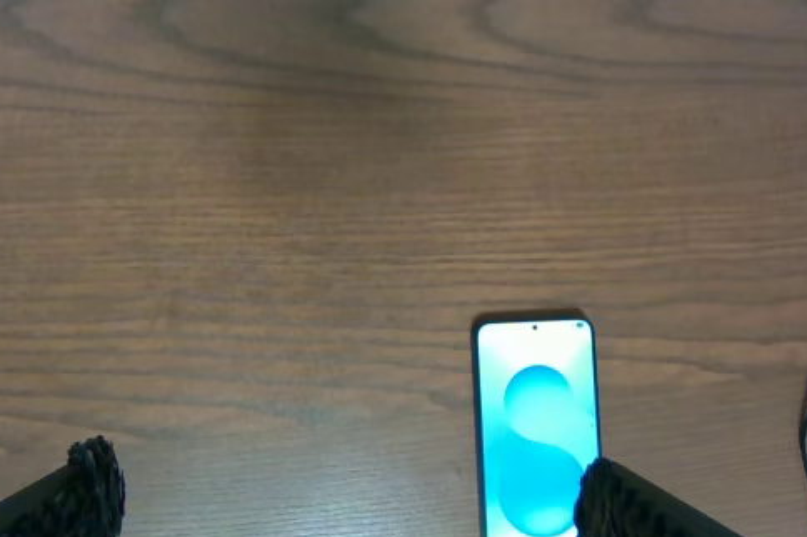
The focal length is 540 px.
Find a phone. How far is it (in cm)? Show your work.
Position in the image: (534, 347)
Edges: (478, 451), (600, 445)
Size in the image = √((600 - 478)² + (451 - 445)²) = 122 px
Actual size ≈ 7.5 cm
Depth = focal length × actual size / size in the image = 540 × 7.5 / 122 = 33.2 cm
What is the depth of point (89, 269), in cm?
30.9
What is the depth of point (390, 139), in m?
0.33
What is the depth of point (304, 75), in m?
0.33
